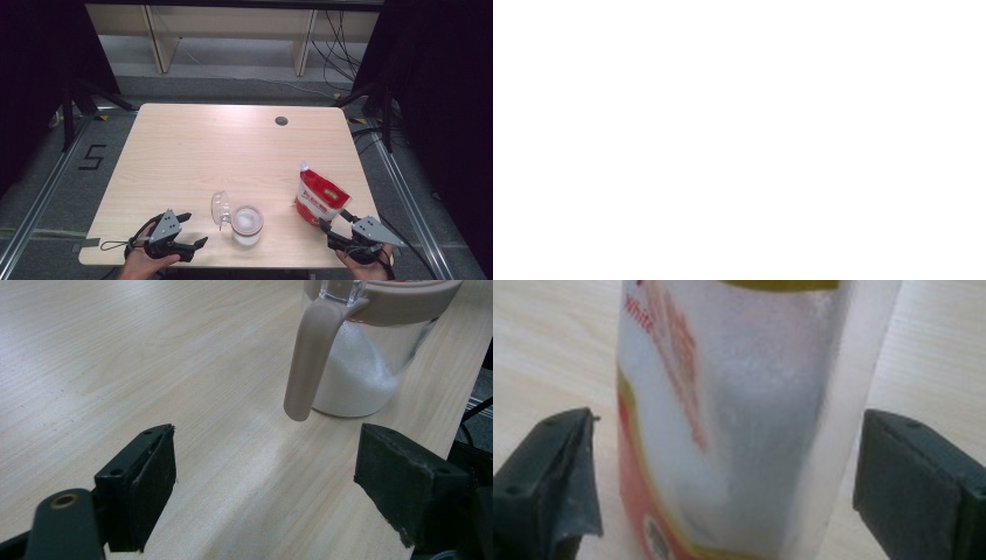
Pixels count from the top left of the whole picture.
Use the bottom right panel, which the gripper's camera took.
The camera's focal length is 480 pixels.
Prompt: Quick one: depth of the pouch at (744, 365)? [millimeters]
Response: about 81 mm

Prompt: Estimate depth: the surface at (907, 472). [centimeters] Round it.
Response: about 9 cm

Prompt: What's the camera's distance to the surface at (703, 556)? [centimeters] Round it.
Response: about 12 cm

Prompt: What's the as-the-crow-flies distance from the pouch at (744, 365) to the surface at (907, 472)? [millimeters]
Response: about 35 mm

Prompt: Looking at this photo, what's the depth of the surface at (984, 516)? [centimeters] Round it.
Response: about 7 cm

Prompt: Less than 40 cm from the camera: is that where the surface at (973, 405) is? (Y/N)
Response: Y

